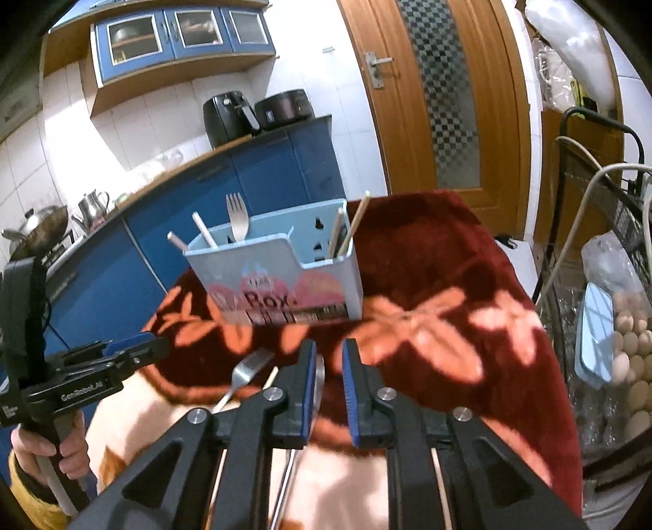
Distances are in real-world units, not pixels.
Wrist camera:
Prompt: If I drew a straight line from the point at <488, 204> to the point at <123, 371>, how long would it be?
Response: 1469 mm.

Prompt: If I drew a straight line from the point at <461, 158> to the point at <288, 163>, how long would it be?
Response: 846 mm.

Prompt: If I drew a straight line from the point at <274, 268> to the point at <143, 419>, how long would it be?
Response: 255 mm.

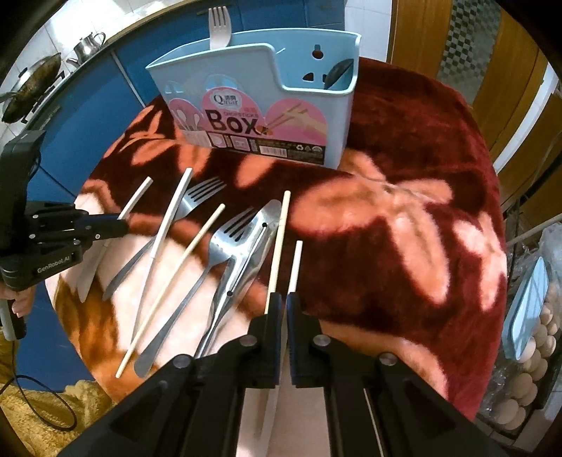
Prompt: If I drew a straight line from the point at <295, 311> to the point at <310, 340>, how long would it be?
Response: 22 mm.

Prompt: If I drew a straight line from the point at <196, 258> to the point at <239, 300>, how long would it be?
Response: 50 mm.

Prompt: If I drew a straight line from the point at <381, 235> to the point at <267, 426>, how long would it be?
Response: 161 mm.

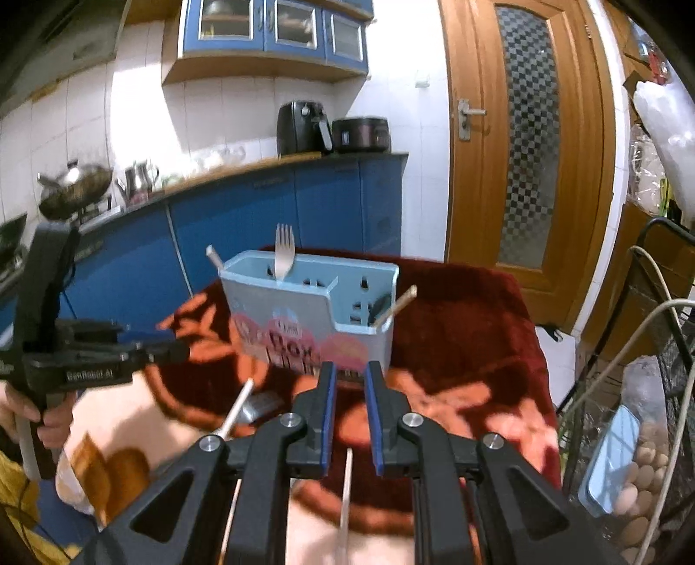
Prompt: If I drew a straight line from the point at <356, 337> to the point at <354, 433>, how long would it be?
Response: 90 mm.

Prompt: If I drew a straight line from the point at <335, 167> to the point at <365, 166>, how long would it be?
Response: 205 mm.

Prompt: If I drew a straight line from the point at <242, 106> to the point at <246, 146>, how long would it be?
Response: 234 mm.

